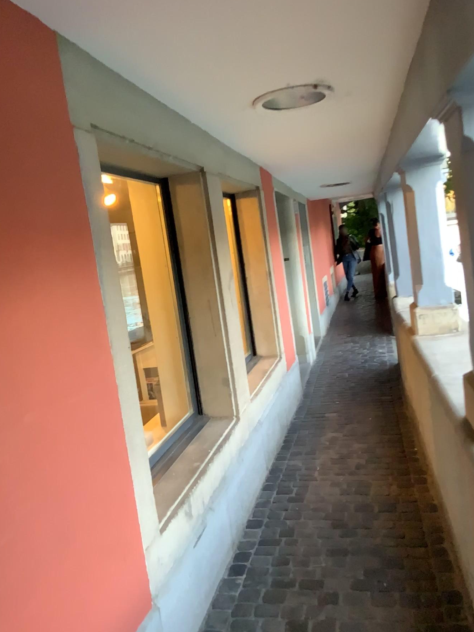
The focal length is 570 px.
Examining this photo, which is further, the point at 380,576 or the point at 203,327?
the point at 203,327

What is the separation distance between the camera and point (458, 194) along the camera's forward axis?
186 centimetres

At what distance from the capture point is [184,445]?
2.79 meters

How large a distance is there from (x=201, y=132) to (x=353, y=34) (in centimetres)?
130

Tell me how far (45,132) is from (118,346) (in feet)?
2.26

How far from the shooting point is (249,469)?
10.7 feet

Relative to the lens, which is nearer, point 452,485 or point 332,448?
point 452,485

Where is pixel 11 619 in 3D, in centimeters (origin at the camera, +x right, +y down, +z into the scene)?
(-49, 65, 123)

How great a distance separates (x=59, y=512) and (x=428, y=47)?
5.76 feet

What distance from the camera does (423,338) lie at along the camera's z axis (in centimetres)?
346

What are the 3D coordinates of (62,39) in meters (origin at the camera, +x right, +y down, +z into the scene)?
(-0.52, -0.82, 1.67)

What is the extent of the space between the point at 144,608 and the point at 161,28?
179 cm

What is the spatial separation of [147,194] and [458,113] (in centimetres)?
186

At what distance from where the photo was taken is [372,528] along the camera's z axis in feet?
9.06

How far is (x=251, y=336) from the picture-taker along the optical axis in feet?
15.4

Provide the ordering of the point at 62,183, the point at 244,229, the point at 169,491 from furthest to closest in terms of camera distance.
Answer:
the point at 244,229, the point at 169,491, the point at 62,183

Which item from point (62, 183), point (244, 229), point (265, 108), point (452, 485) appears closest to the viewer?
point (62, 183)

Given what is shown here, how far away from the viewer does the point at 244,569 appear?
2.53m

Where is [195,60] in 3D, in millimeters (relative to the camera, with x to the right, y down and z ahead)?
(-145, -901, 1998)

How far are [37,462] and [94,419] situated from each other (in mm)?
301

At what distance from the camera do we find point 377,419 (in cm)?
434

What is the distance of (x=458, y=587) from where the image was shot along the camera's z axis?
7.06 ft
